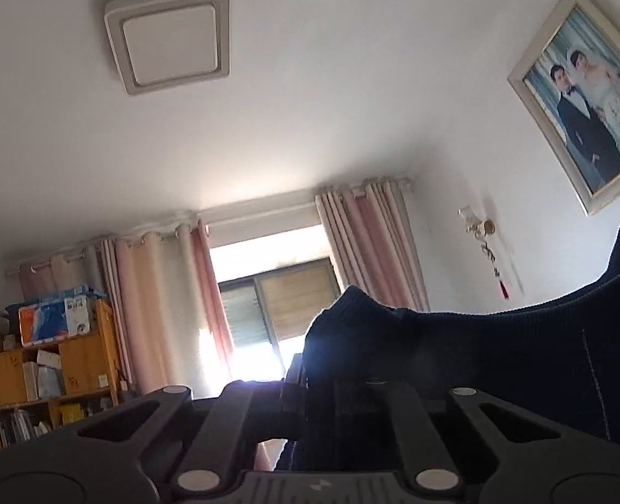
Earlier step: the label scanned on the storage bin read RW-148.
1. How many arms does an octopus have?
An octopus has eight arms.
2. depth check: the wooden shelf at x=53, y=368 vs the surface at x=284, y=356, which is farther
surface at x=284, y=356
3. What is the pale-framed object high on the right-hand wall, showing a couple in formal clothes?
A framed wedding photo
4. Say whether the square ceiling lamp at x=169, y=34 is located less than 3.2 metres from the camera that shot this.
yes
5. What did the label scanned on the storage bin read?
RW-148
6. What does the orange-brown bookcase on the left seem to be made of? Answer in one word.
Wood
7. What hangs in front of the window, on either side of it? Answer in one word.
Curtains
